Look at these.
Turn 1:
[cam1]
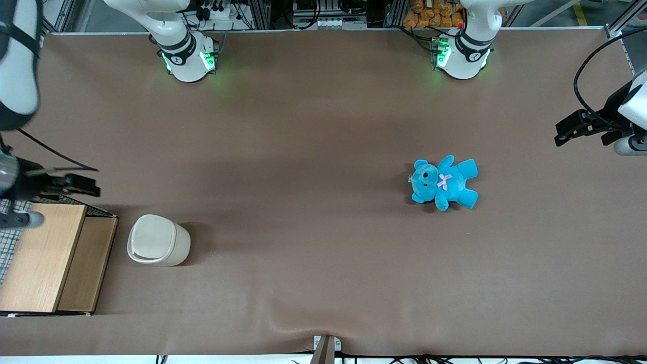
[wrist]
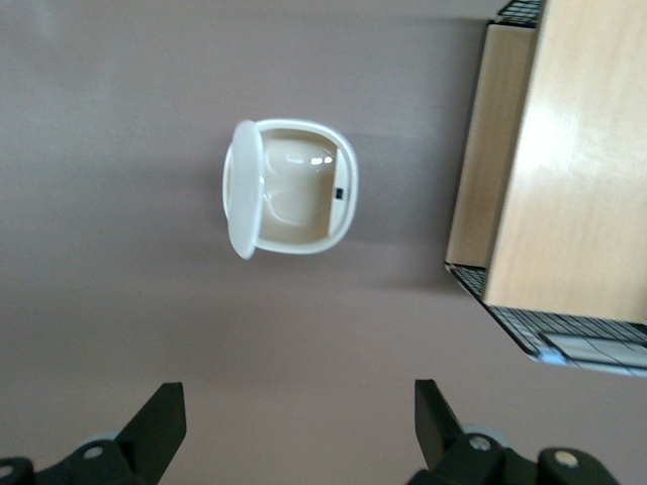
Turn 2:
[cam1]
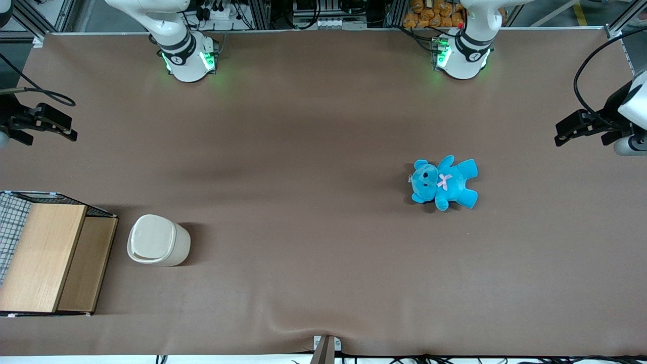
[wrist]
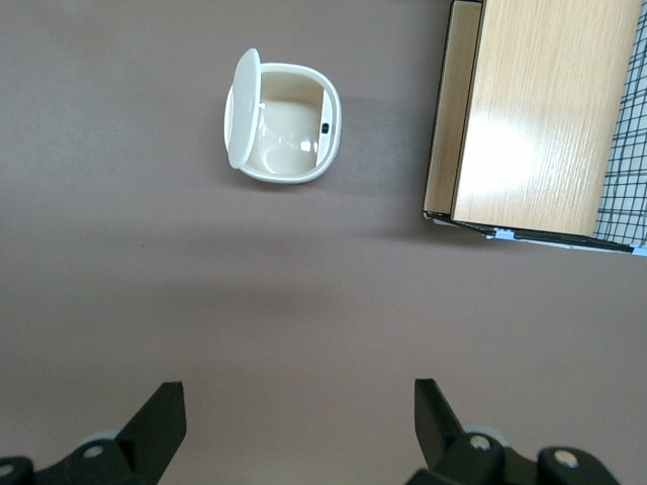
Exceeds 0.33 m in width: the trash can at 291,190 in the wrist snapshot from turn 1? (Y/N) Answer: N.
